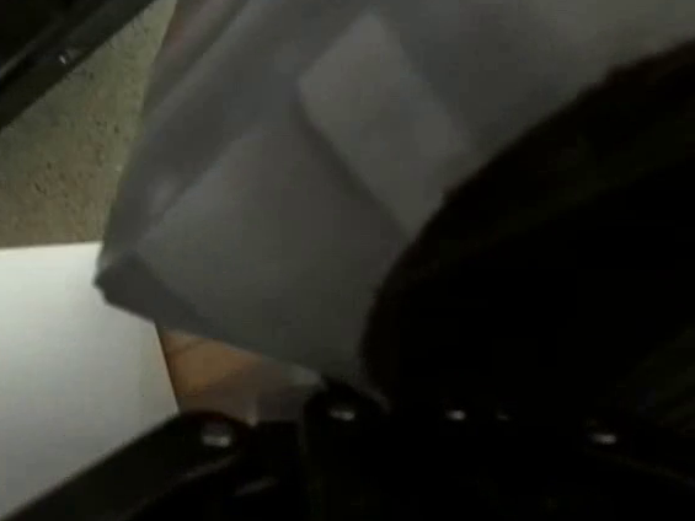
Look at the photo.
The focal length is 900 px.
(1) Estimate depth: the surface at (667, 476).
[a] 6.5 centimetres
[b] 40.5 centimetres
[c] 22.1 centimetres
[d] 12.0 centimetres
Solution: d
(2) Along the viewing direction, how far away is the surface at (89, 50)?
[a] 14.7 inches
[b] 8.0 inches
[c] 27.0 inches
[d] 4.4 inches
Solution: c
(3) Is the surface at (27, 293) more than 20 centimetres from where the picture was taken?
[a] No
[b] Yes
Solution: b
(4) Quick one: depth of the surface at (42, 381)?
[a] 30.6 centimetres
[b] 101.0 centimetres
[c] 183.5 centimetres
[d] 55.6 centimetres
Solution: a
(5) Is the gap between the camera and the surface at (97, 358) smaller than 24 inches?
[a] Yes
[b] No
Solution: a
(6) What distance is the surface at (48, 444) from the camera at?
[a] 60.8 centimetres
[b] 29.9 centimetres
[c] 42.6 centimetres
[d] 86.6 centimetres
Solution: b
